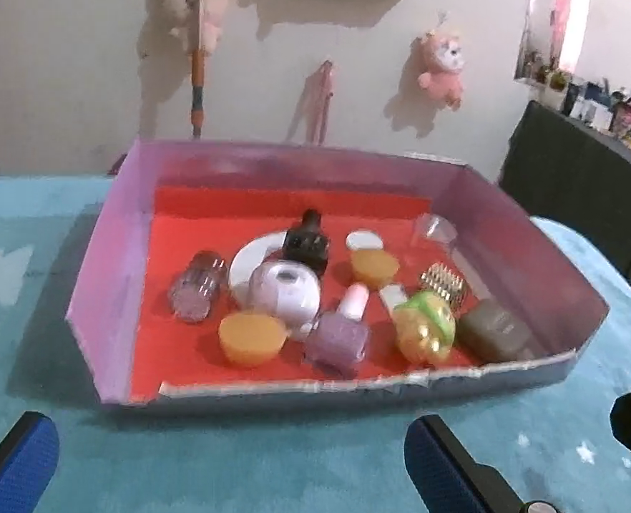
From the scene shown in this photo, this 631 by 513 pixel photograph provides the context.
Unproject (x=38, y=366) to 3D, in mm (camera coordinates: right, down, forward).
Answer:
(-154, 61, 207)

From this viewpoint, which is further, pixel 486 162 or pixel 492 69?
pixel 486 162

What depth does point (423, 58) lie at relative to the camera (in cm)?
124.8

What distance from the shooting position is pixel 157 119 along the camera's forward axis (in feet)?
4.03

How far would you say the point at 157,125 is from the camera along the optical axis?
124.0 cm

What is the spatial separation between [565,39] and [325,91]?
0.97 metres

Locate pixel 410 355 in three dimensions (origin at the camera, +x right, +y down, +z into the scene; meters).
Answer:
(0.058, 0.058, 0.257)

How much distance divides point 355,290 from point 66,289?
0.20 metres

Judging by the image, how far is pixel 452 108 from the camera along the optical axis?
1.31 metres

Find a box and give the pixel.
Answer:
(119, 296)

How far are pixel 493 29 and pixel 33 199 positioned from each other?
4.751ft

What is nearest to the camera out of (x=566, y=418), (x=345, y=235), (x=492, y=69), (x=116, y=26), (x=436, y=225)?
(x=566, y=418)

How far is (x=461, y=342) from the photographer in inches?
11.37

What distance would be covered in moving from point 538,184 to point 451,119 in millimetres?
370

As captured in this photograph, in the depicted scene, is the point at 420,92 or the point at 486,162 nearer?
the point at 420,92

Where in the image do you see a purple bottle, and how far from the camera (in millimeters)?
(340, 339), 245 millimeters

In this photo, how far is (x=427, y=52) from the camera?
1.22m

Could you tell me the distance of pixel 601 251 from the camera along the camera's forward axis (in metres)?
1.10

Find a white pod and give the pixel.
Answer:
(285, 292)

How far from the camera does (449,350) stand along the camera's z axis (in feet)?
0.86

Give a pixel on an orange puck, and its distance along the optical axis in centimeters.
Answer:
[251, 339], 23.3 centimeters
